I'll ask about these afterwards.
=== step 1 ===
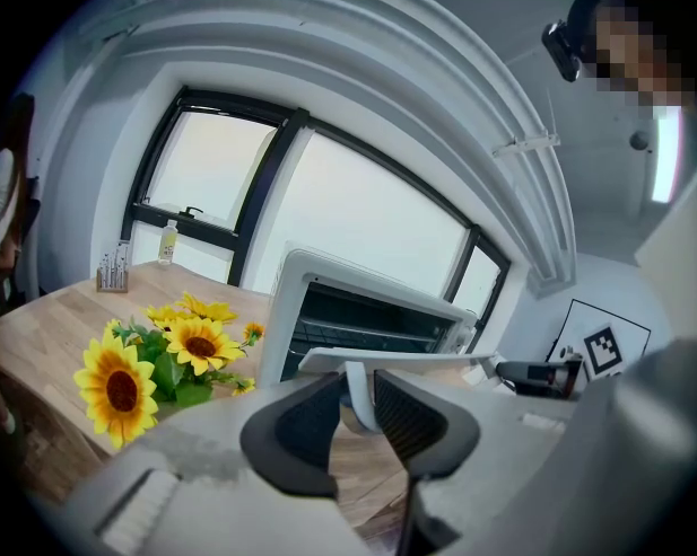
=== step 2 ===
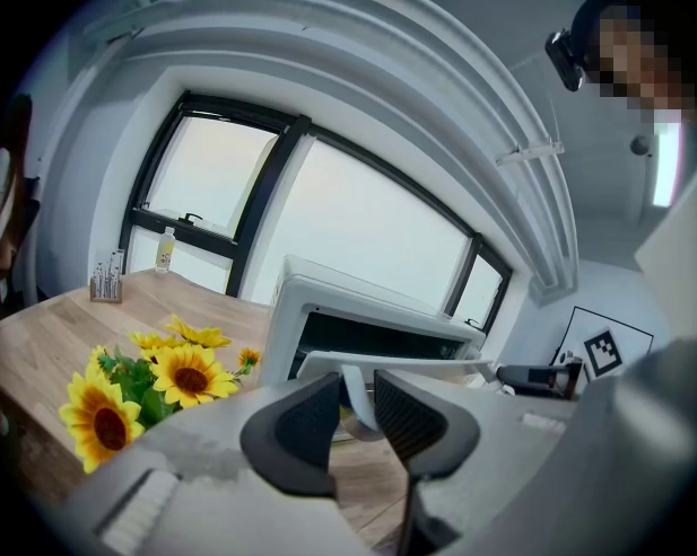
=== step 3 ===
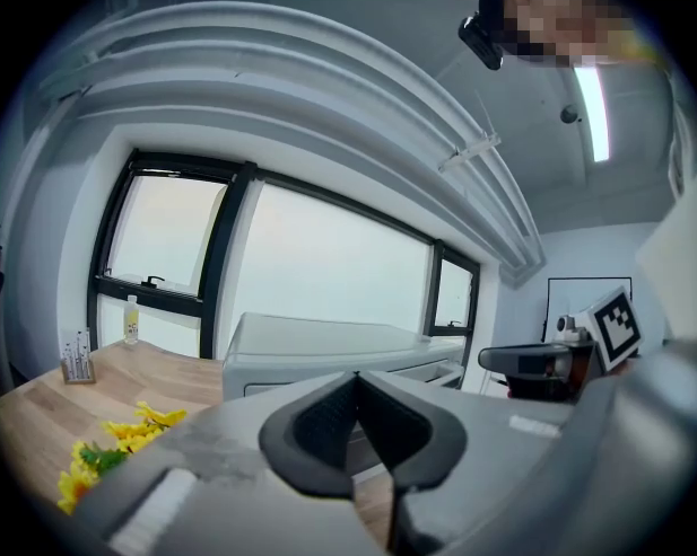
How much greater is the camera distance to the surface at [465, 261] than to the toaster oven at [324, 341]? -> Approximately 1499 mm
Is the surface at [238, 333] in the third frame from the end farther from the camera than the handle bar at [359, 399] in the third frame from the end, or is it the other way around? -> The surface at [238, 333] in the third frame from the end
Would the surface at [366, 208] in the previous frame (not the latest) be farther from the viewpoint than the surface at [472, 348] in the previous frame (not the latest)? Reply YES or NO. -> YES
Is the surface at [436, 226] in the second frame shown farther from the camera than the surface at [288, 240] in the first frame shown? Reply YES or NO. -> YES
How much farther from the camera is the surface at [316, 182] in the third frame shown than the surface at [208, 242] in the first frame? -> 187 mm
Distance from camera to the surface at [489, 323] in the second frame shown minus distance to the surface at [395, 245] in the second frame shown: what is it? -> Approximately 449 mm
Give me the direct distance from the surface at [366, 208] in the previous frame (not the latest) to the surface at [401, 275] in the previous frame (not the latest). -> Approximately 549 mm
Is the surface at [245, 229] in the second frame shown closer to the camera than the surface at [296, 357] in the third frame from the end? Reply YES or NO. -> NO
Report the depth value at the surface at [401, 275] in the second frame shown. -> Approximately 1250 mm
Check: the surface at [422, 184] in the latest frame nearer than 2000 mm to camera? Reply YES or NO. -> YES
